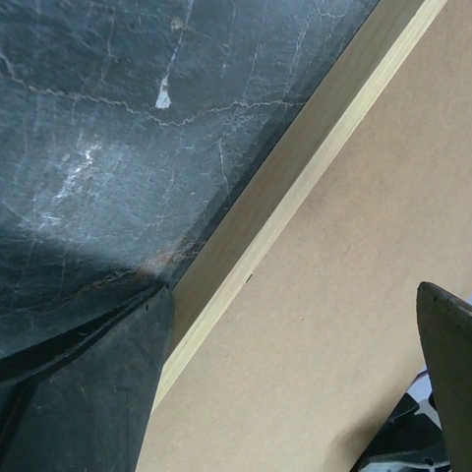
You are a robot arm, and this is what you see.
What is the distance that the fingertips are from the wooden strip seen at (282, 182)? No need to be exact. Say it as you would aloud. Answer: thirty-eight millimetres
